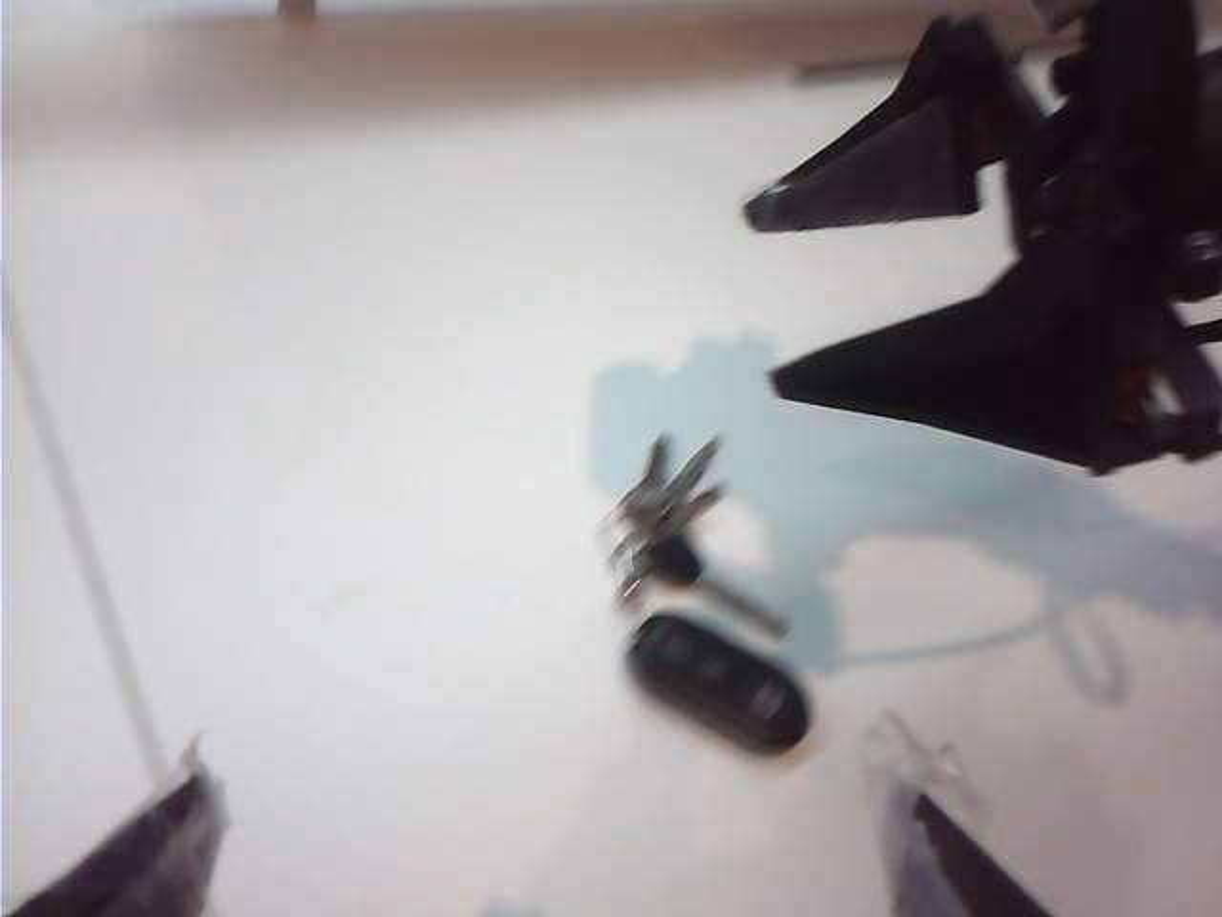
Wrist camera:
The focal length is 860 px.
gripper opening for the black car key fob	2.8 centimeters
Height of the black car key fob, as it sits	1.9 centimeters
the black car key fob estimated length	6.8 centimeters
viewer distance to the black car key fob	30.6 centimeters
